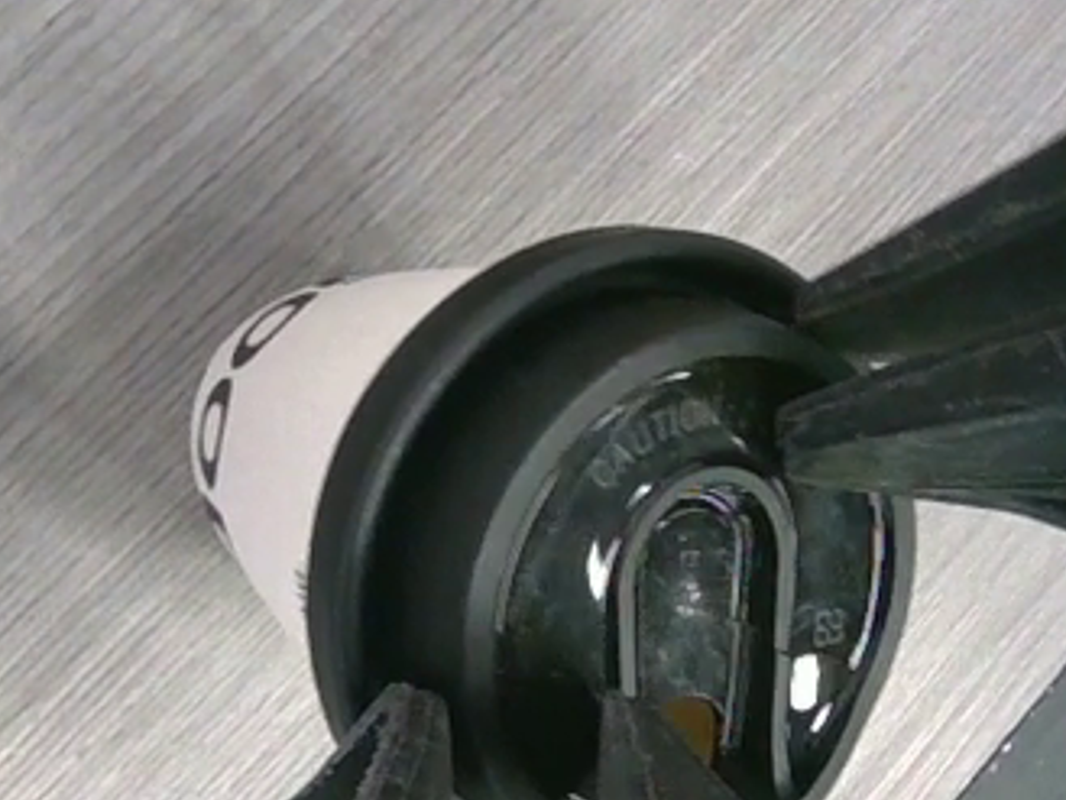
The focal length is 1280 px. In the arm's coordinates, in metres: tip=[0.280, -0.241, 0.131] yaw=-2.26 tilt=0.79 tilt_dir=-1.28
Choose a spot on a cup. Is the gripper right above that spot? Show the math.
Cup: pixel (497, 484)
Going straight down, the gripper lands at: (518, 709)
Offset right in the picture ≈ -0.004 m
Offset up in the picture ≈ 0.027 m
Picture right, in the arm's axes = (cos(yaw), sin(yaw)) = (cos(-2.26), sin(-2.26)) = (-0.636, -0.772)
Picture up, in the arm's axes = (-sin(yaw), cos(yaw)) = (0.772, -0.636)
Move = offset right × picture right + offset up × picture up = -0.004 × (-0.636, -0.772) + 0.027 × (0.772, -0.636) = (0.023, -0.014) m
Target = tip + move = (0.280, -0.241) + (0.023, -0.014) = (0.303, -0.255) m
Length of the move = √(0.023² + (-0.014)²) = 0.027 m
Lined up (within 0.02 m)? 0.027 ≥ 0.02, so no
